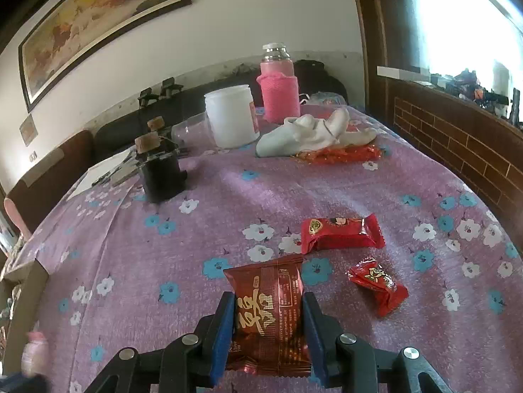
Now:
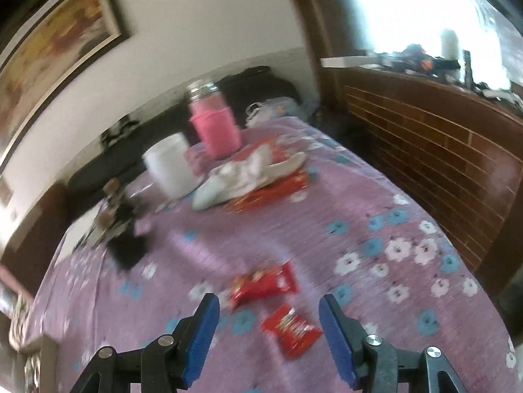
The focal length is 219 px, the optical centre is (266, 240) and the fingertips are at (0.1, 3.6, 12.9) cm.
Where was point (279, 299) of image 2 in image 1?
[361, 251]
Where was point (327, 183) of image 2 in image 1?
[399, 161]
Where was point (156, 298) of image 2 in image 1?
[193, 235]
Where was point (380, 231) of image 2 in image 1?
[452, 211]
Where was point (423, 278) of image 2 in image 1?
[490, 259]
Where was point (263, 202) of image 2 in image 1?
[334, 162]
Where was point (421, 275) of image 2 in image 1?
[489, 256]
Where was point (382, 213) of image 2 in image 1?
[454, 195]
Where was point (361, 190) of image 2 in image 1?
[433, 173]
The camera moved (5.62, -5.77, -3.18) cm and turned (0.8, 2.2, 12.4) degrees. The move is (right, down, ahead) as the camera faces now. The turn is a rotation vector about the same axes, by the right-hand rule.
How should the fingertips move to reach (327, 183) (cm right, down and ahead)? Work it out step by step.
Same point in image 1: (399, 161)
Lens distortion: too large to triangulate
Estimated depth ≈ 26.8 cm
Right of the camera ≈ 7.8 cm
Down from the camera ≈ -7.3 cm
Offset = (right, down, depth) - fingertips = (7.8, -7.3, 26.8) - (0.1, 3.6, 12.9) = (7.7, -10.9, 13.9) cm
Would the fingertips close on that exact spot? no
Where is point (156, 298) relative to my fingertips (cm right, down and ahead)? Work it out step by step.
Same point in image 1: (193, 235)
Lens distortion: too large to triangulate
Estimated depth ≈ 23.7 cm
Right of the camera ≈ -13.5 cm
Down from the camera ≈ 7.0 cm
Offset = (right, down, depth) - fingertips = (-13.5, 7.0, 23.7) - (0.1, 3.6, 12.9) = (-13.6, 3.4, 10.8) cm
Would the fingertips close on that exact spot? no
